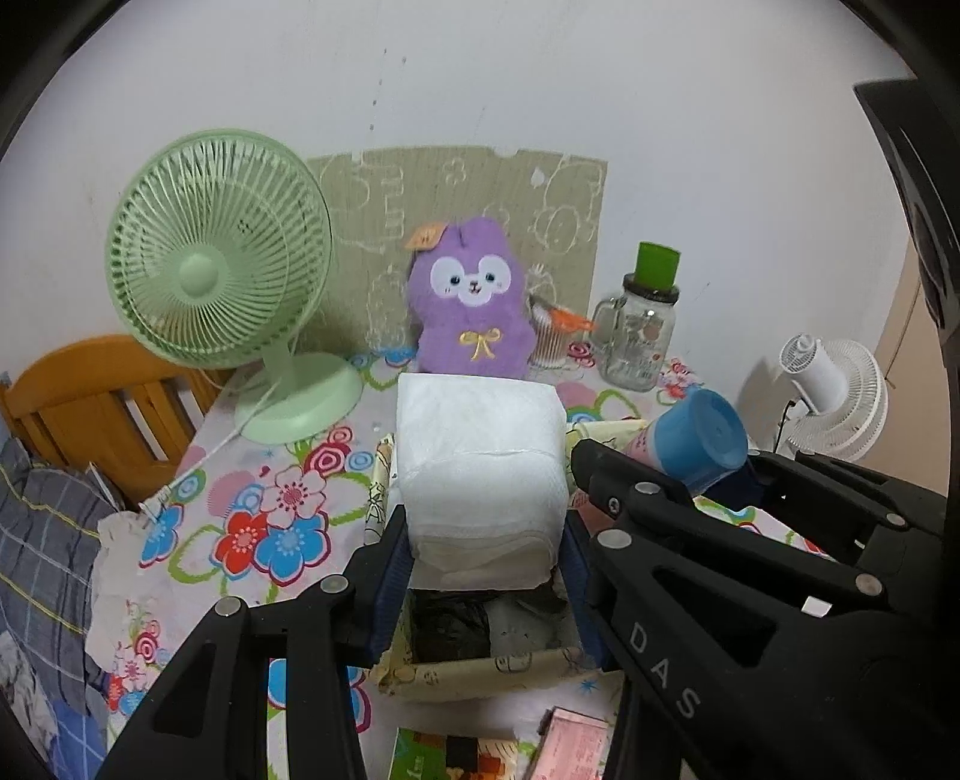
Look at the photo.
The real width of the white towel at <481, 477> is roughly 5 cm.
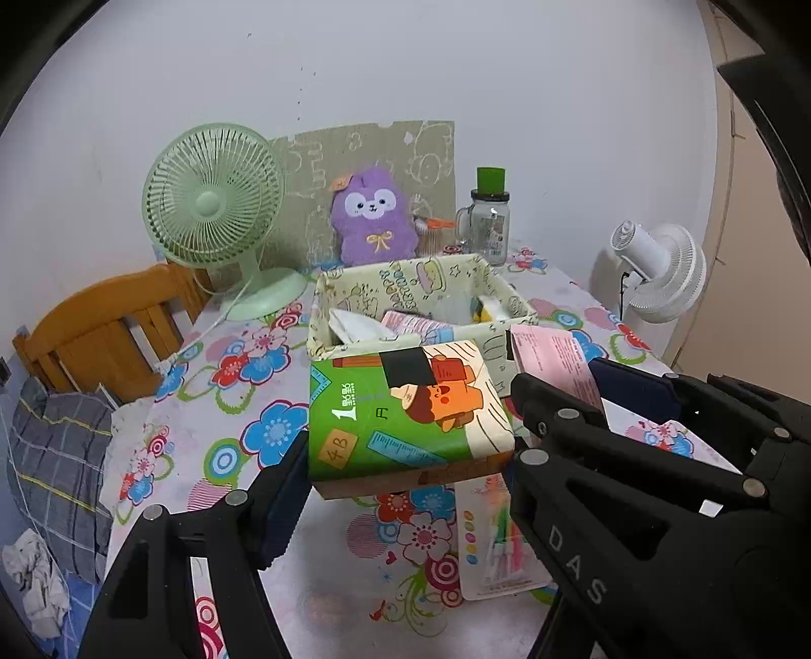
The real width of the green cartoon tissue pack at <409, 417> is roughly 7 cm.
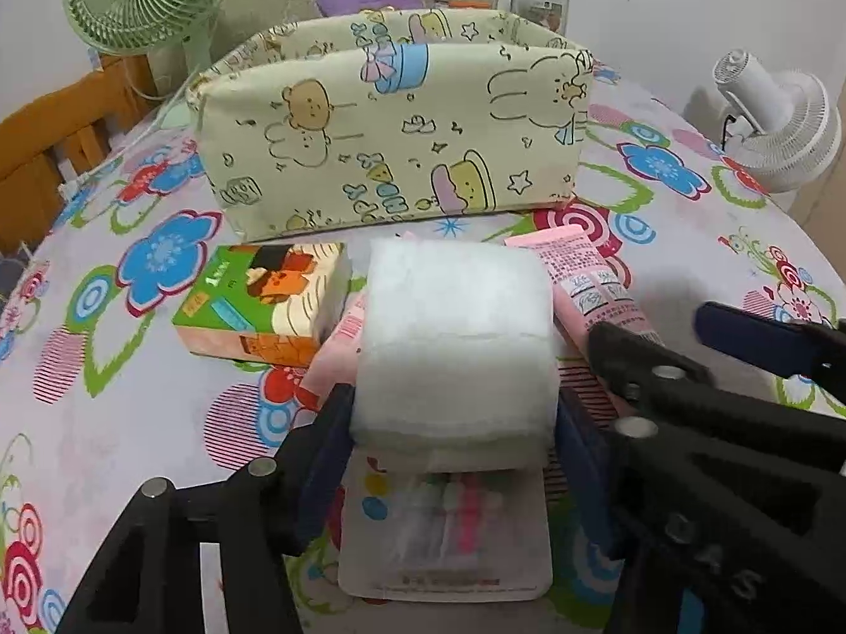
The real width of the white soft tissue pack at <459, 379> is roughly 6 cm.
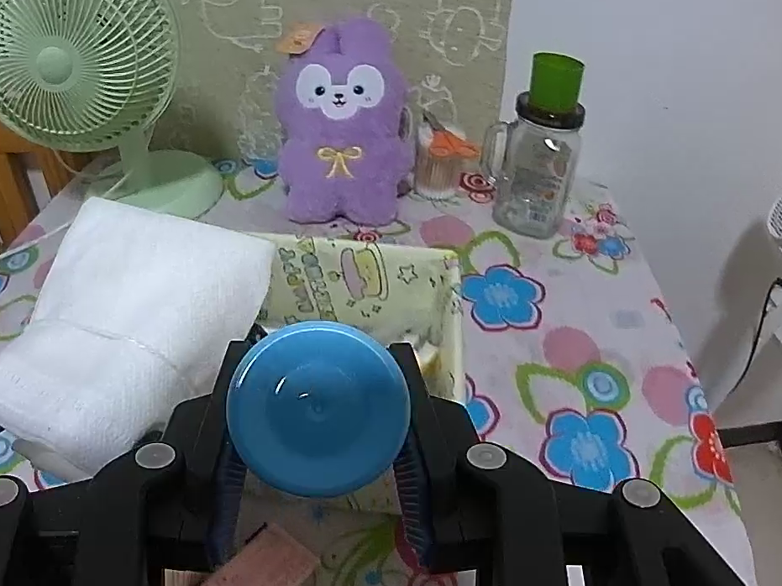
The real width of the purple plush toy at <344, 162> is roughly 12 cm.
